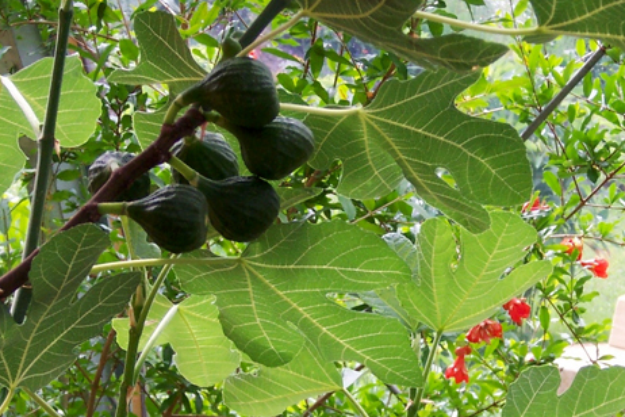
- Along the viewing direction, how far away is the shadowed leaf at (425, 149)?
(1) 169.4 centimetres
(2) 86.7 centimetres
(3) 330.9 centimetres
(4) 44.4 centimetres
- (2) 86.7 centimetres
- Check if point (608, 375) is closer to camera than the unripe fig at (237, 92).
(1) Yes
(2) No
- (2) No
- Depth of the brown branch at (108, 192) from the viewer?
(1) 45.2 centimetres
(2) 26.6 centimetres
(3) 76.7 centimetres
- (3) 76.7 centimetres
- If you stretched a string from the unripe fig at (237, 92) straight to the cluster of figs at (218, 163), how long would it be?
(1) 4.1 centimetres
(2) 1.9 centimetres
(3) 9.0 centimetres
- (3) 9.0 centimetres
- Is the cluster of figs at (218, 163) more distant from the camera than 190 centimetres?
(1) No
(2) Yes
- (1) No
